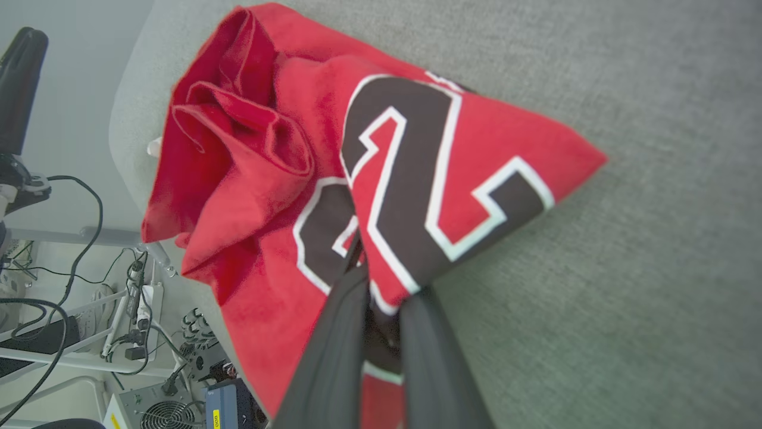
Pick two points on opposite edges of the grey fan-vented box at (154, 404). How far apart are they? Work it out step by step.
Actual size ≈ 17.6 cm
Endpoints: (109, 404), (186, 404)
Size in pixels = 186 - 109 = 77 px
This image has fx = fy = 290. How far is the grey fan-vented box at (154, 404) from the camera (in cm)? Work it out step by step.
Distance = focal length × actual size / size in pixels = 290 × 17.6 / 77 = 66.3 cm
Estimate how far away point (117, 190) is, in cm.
80.7
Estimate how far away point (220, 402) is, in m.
0.48
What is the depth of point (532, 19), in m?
0.12
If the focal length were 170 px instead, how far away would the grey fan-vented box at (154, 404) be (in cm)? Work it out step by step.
Distance = focal length × actual size / size in pixels = 170 × 17.6 / 77 = 38.9 cm
